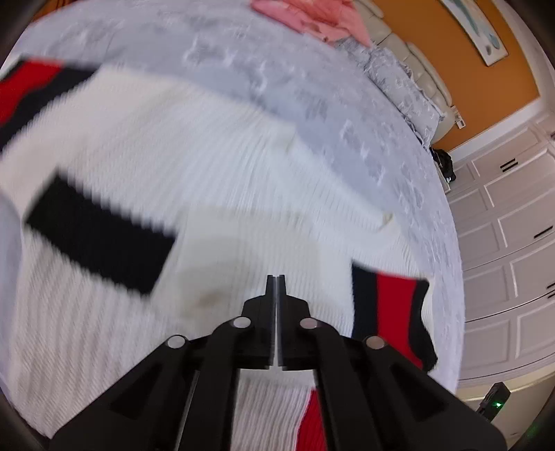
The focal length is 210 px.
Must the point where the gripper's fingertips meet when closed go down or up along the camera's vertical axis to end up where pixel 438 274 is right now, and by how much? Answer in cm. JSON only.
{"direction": "down", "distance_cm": 8.8}

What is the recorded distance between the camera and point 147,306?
0.102 meters

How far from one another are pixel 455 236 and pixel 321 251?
1.001 meters

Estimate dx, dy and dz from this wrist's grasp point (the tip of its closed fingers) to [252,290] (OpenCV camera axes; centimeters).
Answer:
(-1.6, 1.0, 1.2)

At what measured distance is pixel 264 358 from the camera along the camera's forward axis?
62 millimetres

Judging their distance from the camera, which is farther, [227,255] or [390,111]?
[390,111]

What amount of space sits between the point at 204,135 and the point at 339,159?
0.619ft

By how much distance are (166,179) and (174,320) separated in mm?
95

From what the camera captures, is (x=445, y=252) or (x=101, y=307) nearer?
(x=101, y=307)

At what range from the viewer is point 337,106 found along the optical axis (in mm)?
372

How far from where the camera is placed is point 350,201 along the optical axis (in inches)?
9.98

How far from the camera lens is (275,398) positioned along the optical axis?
0.115 m

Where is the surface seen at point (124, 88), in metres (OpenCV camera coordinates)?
(-0.143, -0.130, 0.131)

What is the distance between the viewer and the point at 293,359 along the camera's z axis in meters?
0.063

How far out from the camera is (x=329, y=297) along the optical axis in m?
0.176

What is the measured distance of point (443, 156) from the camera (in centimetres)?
159.4

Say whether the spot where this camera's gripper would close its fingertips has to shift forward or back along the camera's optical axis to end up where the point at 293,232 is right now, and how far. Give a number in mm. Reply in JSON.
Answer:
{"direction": "forward", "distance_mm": 53}

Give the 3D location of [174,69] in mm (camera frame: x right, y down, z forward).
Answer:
(-114, -176, 173)

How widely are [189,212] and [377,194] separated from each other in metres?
0.283

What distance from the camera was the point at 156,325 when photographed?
101mm

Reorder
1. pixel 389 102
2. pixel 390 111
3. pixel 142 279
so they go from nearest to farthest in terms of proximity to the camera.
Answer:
pixel 142 279
pixel 390 111
pixel 389 102

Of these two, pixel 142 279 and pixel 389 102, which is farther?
pixel 389 102

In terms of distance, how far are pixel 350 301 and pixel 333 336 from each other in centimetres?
13.5

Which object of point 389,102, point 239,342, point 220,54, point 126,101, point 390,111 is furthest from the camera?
point 389,102

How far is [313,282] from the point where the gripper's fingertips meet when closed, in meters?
0.055

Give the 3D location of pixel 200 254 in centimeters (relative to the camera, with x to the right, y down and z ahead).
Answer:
(-5.0, 1.9, 13.3)

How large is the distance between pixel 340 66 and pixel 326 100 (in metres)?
0.473
